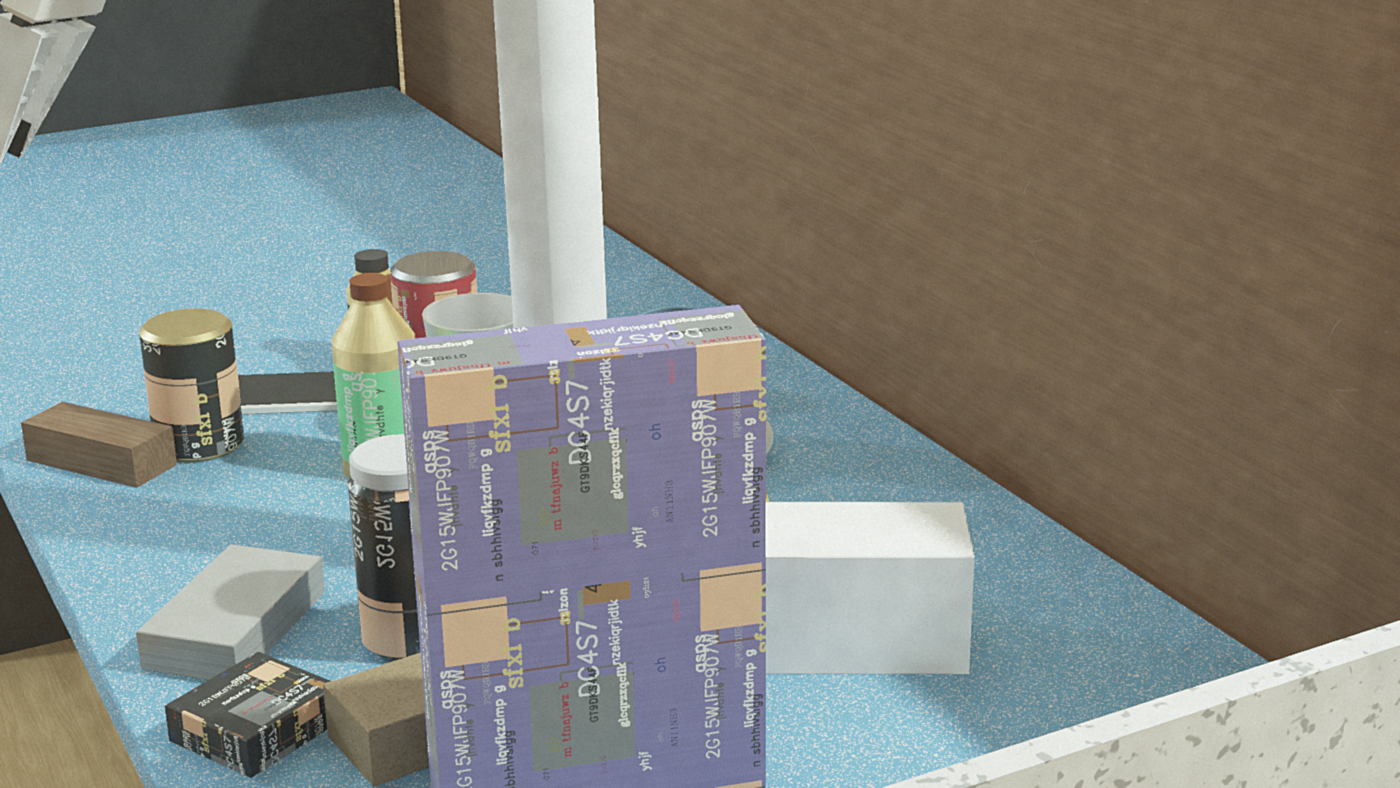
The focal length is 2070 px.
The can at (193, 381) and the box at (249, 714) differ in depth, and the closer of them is the box.
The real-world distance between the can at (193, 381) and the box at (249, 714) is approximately 1.5 ft.
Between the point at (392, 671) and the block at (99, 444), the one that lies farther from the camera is the block at (99, 444).
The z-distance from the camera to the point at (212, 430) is 5.5 ft.
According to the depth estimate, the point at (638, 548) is 3.9 ft from the camera.
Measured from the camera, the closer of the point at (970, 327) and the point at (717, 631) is the point at (717, 631).
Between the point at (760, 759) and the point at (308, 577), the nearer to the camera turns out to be the point at (760, 759).
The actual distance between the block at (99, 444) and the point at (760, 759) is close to 2.2 ft.
